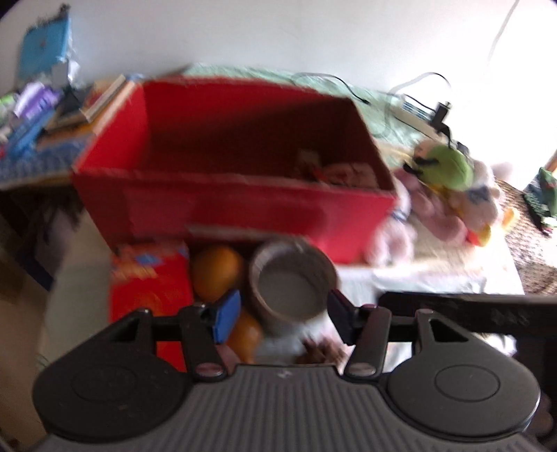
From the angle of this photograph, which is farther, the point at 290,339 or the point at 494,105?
the point at 494,105

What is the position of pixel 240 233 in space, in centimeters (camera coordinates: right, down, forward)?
(-4.4, 0.2, 24.0)

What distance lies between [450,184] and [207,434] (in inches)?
13.84

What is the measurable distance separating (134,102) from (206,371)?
35.8cm

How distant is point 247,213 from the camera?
0.712ft

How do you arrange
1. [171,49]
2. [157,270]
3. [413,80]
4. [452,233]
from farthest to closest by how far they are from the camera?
[413,80] > [171,49] > [452,233] > [157,270]

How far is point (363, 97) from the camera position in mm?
625

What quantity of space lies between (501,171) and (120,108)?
1.339 m

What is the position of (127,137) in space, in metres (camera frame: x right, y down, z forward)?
(-0.214, -0.127, 0.284)

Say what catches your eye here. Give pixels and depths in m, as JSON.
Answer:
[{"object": "red cardboard box", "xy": [222, 208], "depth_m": 0.210}, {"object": "flat red packet", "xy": [149, 281], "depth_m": 0.209}, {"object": "orange gourd", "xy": [217, 274], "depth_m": 0.230}]

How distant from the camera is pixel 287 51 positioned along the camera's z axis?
1.936 ft

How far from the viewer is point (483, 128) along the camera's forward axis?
2.378 feet

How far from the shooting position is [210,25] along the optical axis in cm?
51.2

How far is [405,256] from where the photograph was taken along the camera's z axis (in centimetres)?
30.2

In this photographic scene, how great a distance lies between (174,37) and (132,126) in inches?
18.73

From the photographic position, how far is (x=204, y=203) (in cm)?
20.3

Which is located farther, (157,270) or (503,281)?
(503,281)

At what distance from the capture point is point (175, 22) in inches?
19.24
